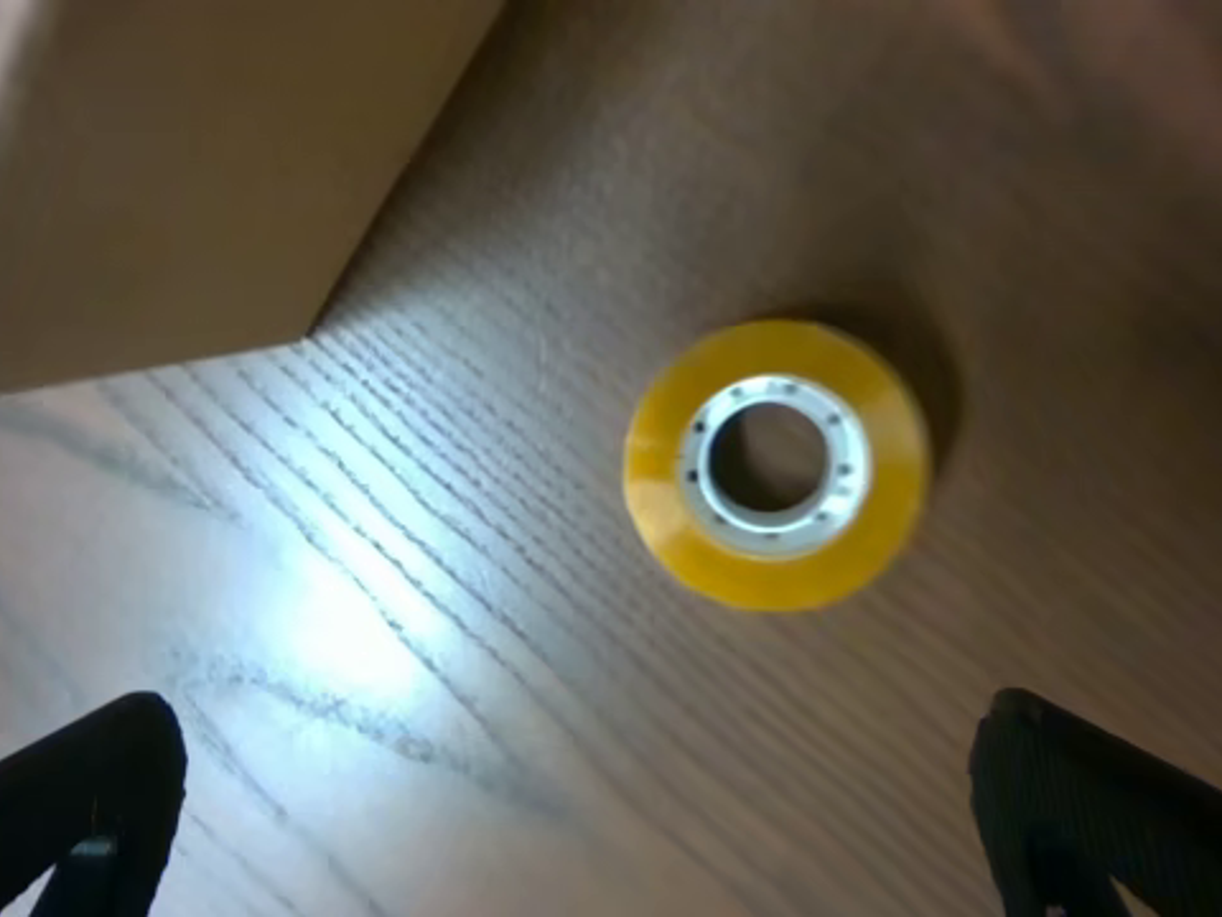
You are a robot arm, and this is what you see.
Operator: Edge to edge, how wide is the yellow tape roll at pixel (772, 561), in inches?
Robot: 2.2 in.
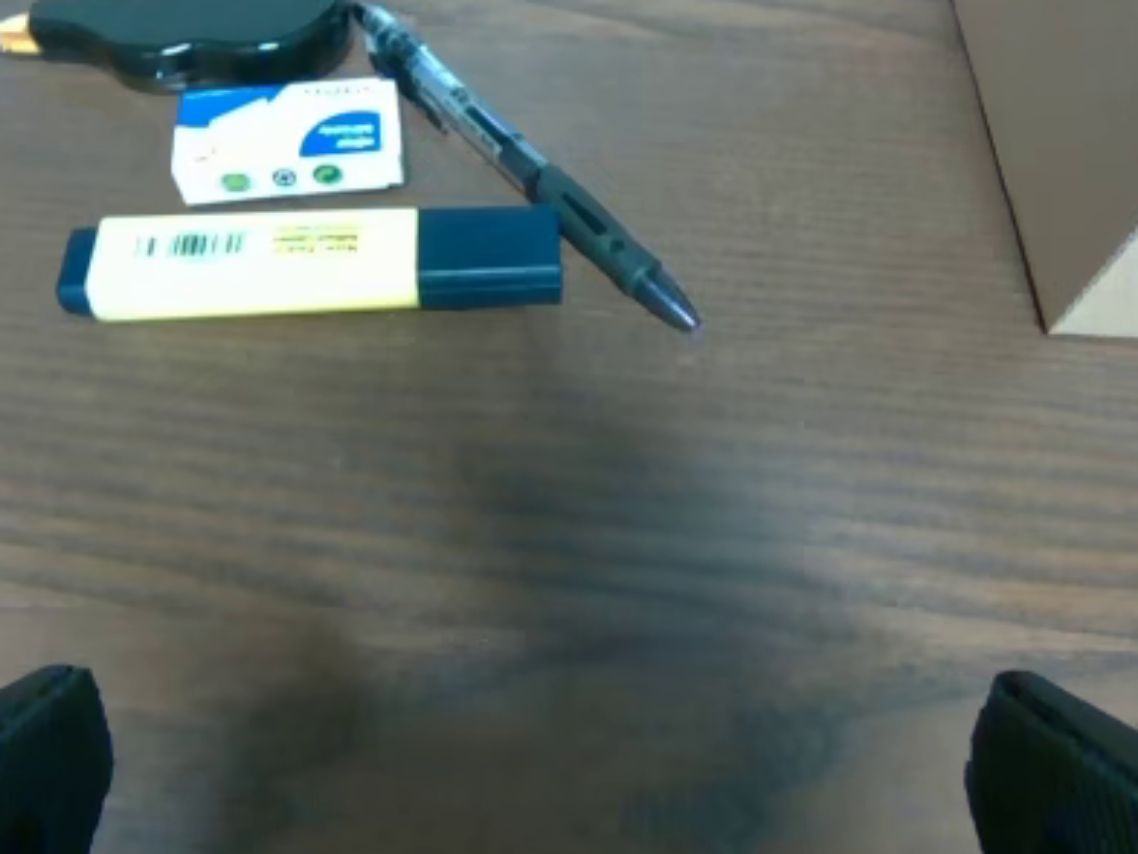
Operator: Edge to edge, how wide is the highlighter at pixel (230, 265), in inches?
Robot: 0.9 in.
